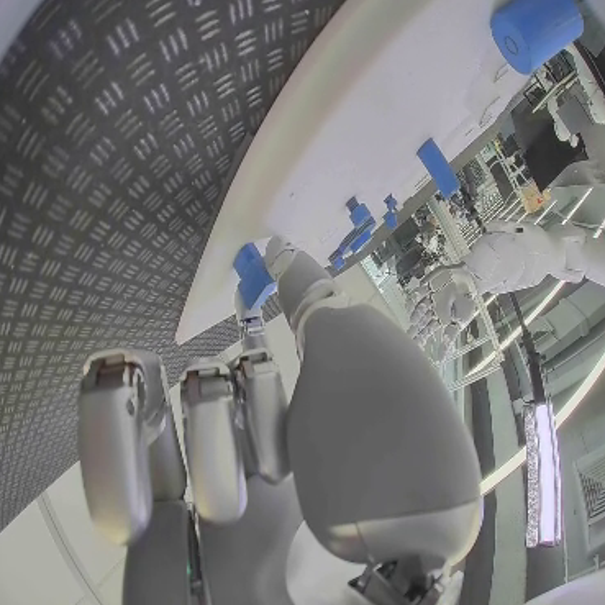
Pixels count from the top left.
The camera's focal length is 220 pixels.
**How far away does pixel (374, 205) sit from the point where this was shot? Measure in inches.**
Approx. 10.0 in.

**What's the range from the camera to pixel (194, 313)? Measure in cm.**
Approx. 15.1 cm.

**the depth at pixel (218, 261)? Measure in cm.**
Approx. 12.2 cm.

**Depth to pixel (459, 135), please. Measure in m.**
Approx. 0.199 m.

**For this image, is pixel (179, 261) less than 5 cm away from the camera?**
No.

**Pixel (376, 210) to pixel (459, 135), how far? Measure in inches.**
Approx. 5.3 in.

